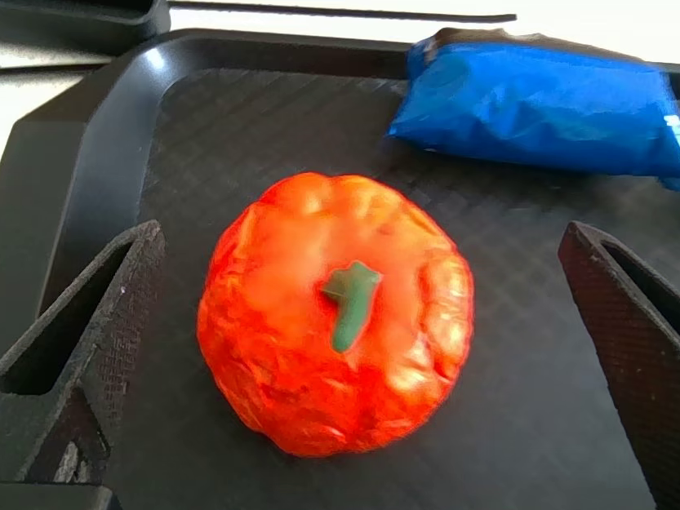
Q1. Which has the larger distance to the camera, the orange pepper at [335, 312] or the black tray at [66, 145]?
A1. black tray

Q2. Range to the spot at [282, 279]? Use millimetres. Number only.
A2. 134

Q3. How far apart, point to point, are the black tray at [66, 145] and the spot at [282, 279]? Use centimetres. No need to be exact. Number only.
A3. 10

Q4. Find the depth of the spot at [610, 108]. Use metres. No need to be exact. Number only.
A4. 0.20

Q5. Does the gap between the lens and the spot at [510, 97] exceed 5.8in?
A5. Yes.

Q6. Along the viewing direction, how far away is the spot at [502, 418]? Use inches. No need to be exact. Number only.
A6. 7

